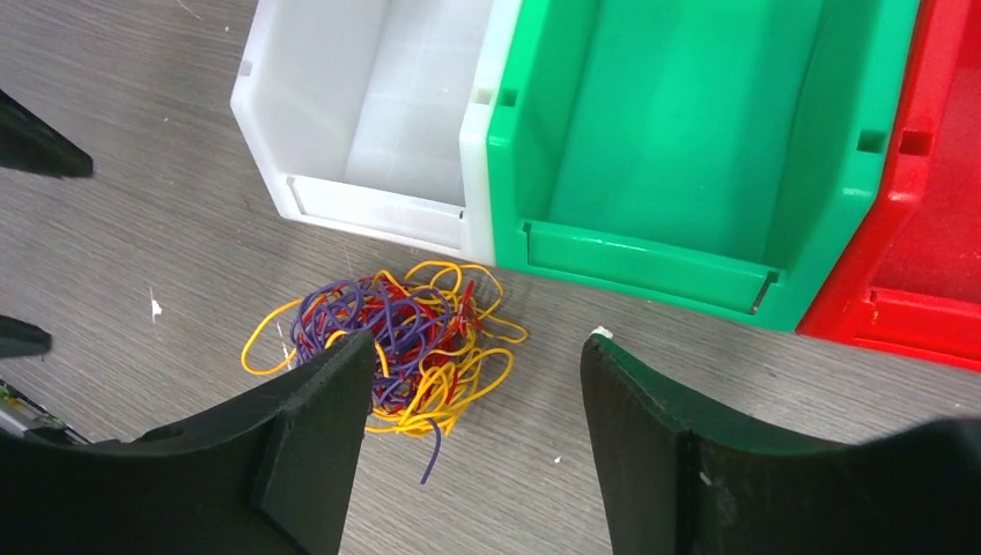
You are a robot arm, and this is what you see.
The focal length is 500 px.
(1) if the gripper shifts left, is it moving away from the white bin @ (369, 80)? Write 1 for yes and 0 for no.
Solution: 0
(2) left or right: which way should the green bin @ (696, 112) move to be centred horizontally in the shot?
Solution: left
